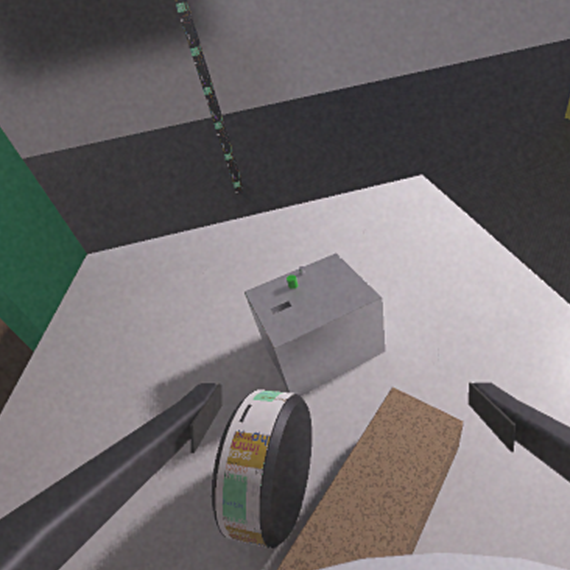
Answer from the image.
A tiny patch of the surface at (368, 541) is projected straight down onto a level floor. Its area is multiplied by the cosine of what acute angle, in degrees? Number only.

0

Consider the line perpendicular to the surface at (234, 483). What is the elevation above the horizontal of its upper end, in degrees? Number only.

51

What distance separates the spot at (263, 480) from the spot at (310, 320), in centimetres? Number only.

12

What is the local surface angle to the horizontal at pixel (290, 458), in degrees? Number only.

90

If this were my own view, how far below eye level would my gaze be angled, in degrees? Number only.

38

